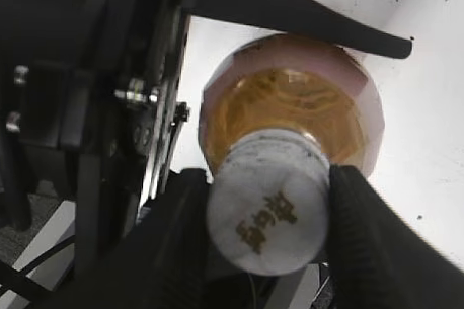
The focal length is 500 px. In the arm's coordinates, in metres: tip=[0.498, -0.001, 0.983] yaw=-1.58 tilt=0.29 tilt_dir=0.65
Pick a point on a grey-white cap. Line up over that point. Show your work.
Grey-white cap: pixel (266, 203)
Where the gripper would land: (270, 206)
Offset right in the picture ≈ 0.001 m
Offset up in the picture ≈ 0.005 m
Picture right, in the arm's axes = (cos(yaw), sin(yaw)) = (cos(-1.58), sin(-1.58)) = (-0.009, -1.000)
Picture up, in the arm's axes = (-sin(yaw), cos(yaw)) = (1.000, -0.009)
Move = offset right · picture right + offset up · picture up = 0.001 · (-0.009, -1.000) + 0.005 · (1.000, -0.009) = (0.005, -0.001) m
Target = tip + move = (0.498, -0.001) + (0.005, -0.001) = (0.503, -0.002) m
Distance to move = √(0.005² + (-0.001)²) = 0.005 m
Already lined up (within 0.02 m)? 0.005 < 0.02, so yes
